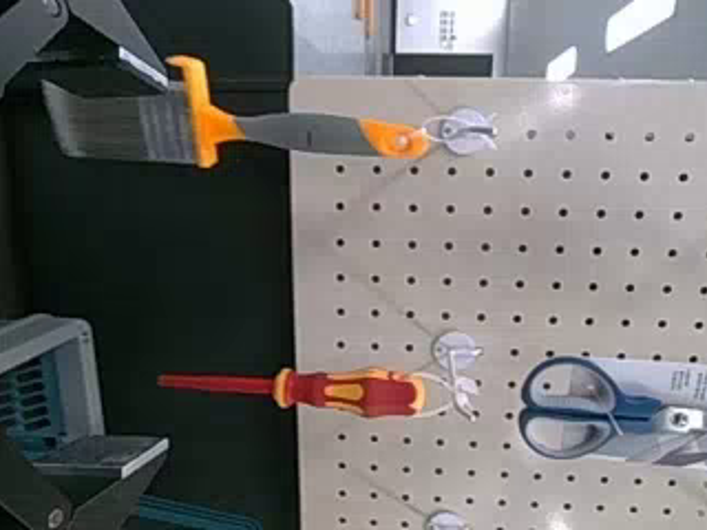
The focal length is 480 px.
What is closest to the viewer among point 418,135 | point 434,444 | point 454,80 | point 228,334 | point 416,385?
point 418,135

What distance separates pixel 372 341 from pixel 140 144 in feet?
0.731

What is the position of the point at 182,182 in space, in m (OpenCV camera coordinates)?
(-0.145, -0.071, 0.425)

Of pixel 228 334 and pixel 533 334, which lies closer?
pixel 533 334

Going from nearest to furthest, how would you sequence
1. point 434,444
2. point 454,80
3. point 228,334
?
point 454,80 → point 434,444 → point 228,334

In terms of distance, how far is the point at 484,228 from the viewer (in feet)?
1.208

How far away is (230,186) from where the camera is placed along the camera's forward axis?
16.54 inches

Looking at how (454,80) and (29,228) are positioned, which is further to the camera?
(29,228)

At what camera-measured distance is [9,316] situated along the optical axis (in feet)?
1.500

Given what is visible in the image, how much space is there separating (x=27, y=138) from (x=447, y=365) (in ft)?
1.345

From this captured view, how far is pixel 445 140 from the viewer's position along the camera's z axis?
1.169 ft

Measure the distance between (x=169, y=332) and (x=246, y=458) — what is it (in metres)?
0.142

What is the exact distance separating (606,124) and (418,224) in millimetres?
157

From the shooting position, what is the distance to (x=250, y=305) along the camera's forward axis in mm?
438

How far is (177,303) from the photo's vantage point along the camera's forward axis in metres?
0.447

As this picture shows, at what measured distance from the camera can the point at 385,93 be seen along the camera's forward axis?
1.179ft

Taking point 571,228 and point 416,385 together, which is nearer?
point 416,385

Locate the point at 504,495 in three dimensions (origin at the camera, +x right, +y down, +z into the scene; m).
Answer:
(0.135, 0.207, 0.414)

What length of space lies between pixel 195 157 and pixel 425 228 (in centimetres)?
17.3

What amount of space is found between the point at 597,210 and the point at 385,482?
0.974 feet

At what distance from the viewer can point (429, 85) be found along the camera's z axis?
0.352 meters

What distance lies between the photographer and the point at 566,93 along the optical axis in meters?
0.338

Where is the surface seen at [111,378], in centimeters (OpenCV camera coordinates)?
(-22.8, 10.8, 47.4)
